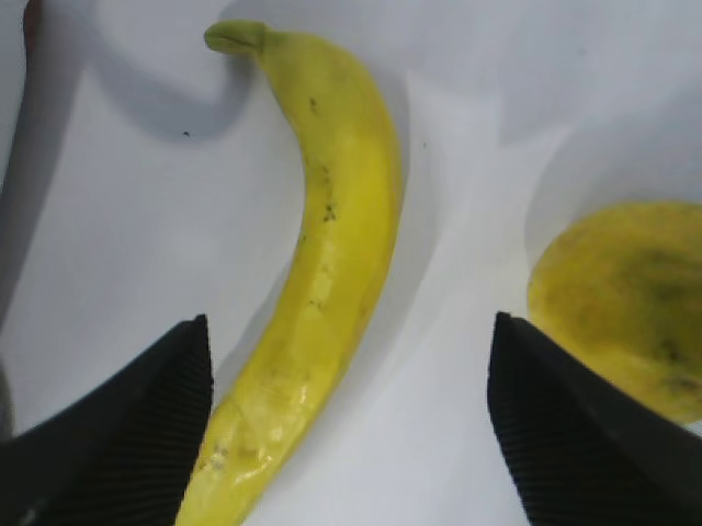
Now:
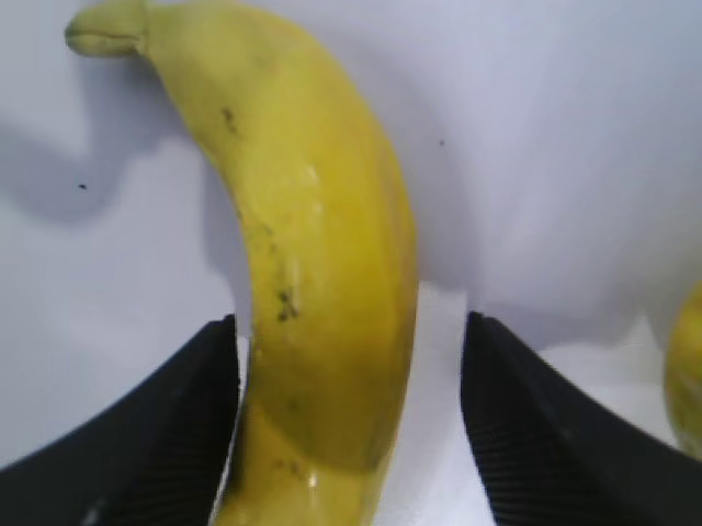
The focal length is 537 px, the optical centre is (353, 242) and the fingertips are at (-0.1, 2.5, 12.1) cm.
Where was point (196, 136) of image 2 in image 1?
[288, 111]
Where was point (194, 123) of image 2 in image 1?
[289, 103]
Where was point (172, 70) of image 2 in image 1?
[277, 70]
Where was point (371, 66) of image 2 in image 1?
[391, 84]
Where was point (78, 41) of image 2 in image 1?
[213, 40]
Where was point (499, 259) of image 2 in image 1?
[453, 225]
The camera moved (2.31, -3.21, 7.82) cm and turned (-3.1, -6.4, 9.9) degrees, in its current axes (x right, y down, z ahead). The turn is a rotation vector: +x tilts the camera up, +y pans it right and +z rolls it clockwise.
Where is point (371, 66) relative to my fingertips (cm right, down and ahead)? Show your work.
In image 1: (391, 84)
Lens distortion: small
Without the rotation = (391, 84) rotated by (3.1, 6.4, -9.9) degrees = (422, 40)
Disparity in x = 422 - 371 = 51 px
Pixels from centre = 422 - 353 = 69 px
Depth = (focal length × move right - pixels from centre × move ahead) / disparity = (537 × 2.31 - 69 × 7.82) / 51 = (1240.47 - 539.58) / 51 = 700.89 / 51 = 13.7 cm
Right of the camera = (x - centre x) × depth / focal length = (371 - 353) × 13.7 / 537 = 0.5 cm
Down from the camera = (y - centre y) × depth / focal length = (66 - 242) × 13.7 / 537 = -4.5 cm
Offset = (right, down, depth) - fingertips = (0.5, -4.5, 13.7) - (-0.1, 2.5, 12.1) = (0.6, -7.0, 1.6) cm
Between the fingers? no
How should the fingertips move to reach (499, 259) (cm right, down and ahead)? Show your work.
In image 1: (453, 225)
Lens distortion: small
Without the rotation = (453, 225) rotated by (3.1, 6.4, -9.9) degrees = (510, 172)
Disparity in y = 172 - 259 = -87 px
Pixels from centre = 172 - 242 = -70 px
Depth = (focal length × move down - pixels from centre × move ahead) / disparity = (537 × (-3.21) - (-70) × 7.82) / (-87) = (-1723.77 - (-547.4)) / (-87) = -1176.37 / (-87) = 13.5 cm
Right of the camera = (x - centre x) × depth / focal length = (499 - 353) × 13.5 / 537 = 3.7 cm
Down from the camera = (y - centre y) × depth / focal length = (259 - 242) × 13.5 / 537 = 0.4 cm
Offset = (right, down, depth) - fingertips = (3.7, 0.4, 13.5) - (-0.1, 2.5, 12.1) = (3.8, -2.1, 1.4) cm
Between the fingers? no
